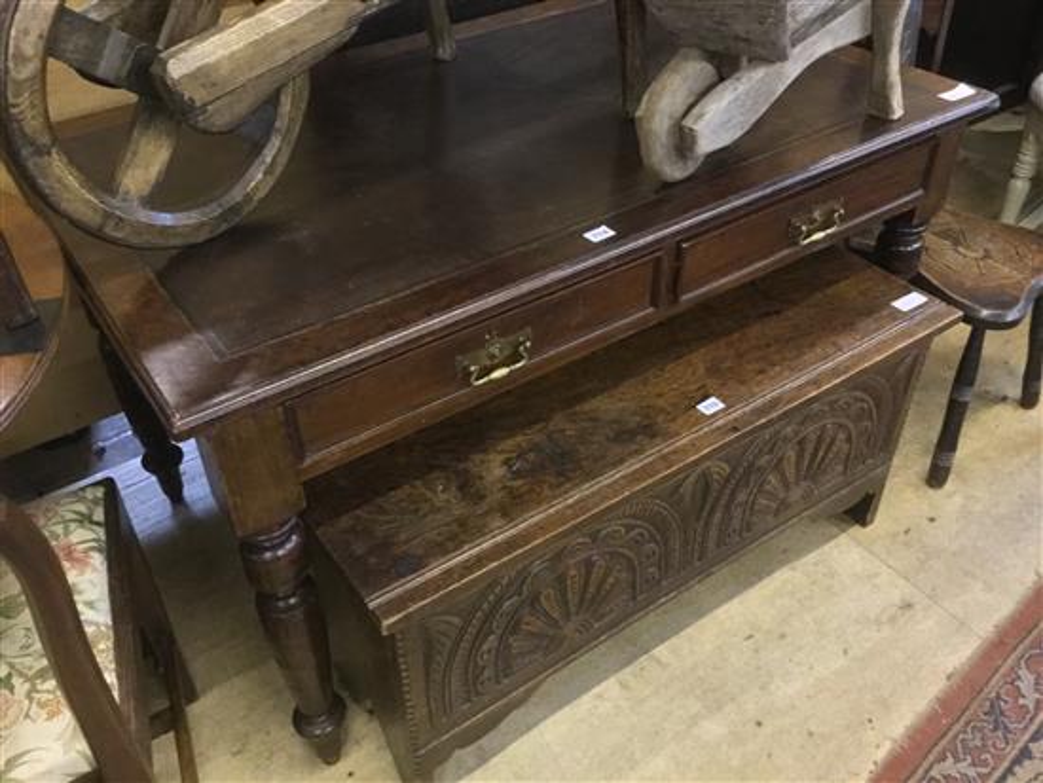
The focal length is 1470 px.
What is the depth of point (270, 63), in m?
1.953
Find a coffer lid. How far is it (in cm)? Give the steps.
Location: (602, 431)
Edge pixels: (329, 556), (909, 289)
Apparent size = √((909 - 329)² + (556 - 289)²) = 639 px
Actual size ≈ 99.2 cm
Depth = focal length × actual size / apparent size = 1470 × 99.2 / 639 = 228.2 cm
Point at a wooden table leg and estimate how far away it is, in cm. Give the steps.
Location: (277, 565)
Edge pixels: (239, 418), (334, 763)
Apparent size = √((334 - 239)² + (763 - 418)²) = 358 px
Actual size ≈ 50.5 cm
Depth = focal length × actual size / apparent size = 1470 × 50.5 / 358 = 207.4 cm
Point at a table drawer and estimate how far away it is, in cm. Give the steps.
Location: (469, 361)
Edge pixels: (298, 437), (655, 273)
Apparent size = √((655 - 298)² + (437 - 273)²) = 393 px
Actual size ≈ 55.2 cm
Depth = focal length × actual size / apparent size = 1470 × 55.2 / 393 = 206.5 cm
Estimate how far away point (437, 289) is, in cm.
202.0
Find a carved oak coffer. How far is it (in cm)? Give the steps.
Location: (603, 490)
Edge pixels: (336, 655), (933, 302)
Apparent size = √((933 - 336)² + (655 - 302)²) = 694 px
Actual size ≈ 108.7 cm
Depth = focal length × actual size / apparent size = 1470 × 108.7 / 694 = 230.2 cm
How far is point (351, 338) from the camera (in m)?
1.950
